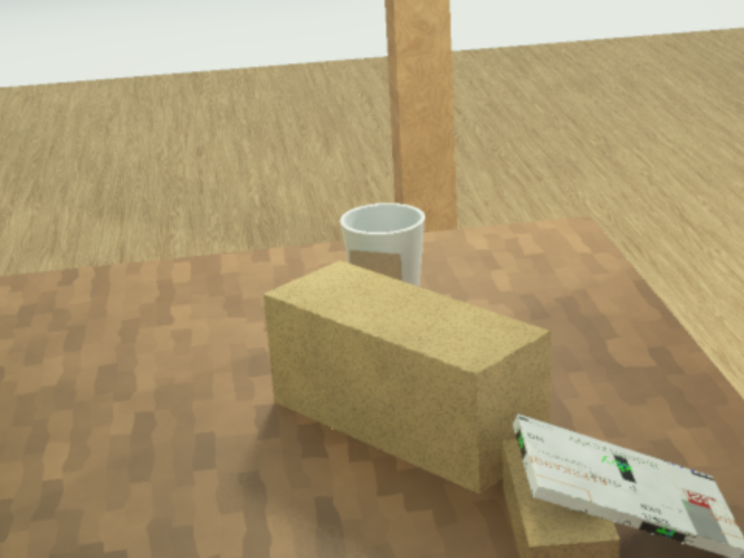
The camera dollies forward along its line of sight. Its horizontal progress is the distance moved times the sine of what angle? 66 deg
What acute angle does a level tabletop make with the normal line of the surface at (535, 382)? 0 deg
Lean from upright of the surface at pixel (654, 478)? 66 deg
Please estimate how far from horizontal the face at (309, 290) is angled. 0 deg
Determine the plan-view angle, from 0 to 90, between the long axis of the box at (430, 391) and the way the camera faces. 45 deg
